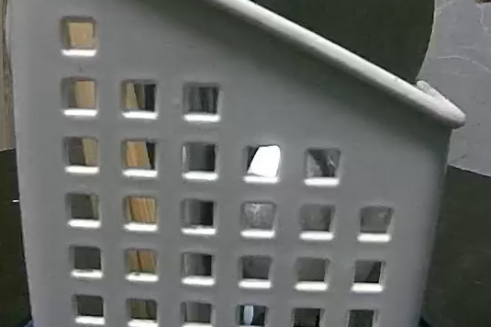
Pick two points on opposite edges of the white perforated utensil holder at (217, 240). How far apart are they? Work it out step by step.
Real span ~ 6.5 cm
Edge pixels: (21, 205), (443, 175)
Span in the image = sqrt((443 - 21)**2 + (205 - 175)**2) = 423 px
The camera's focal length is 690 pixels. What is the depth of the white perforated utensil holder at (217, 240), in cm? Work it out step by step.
Distance from the camera = focal length * real span / span in the image = 690 * 6.5 / 423 = 10.6 cm
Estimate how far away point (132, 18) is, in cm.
9.3
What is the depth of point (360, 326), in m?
0.110
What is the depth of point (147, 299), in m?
0.107
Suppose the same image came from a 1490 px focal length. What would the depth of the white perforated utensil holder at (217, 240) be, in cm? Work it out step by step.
Distance from the camera = focal length * real span / span in the image = 1490 * 6.5 / 423 = 22.9 cm
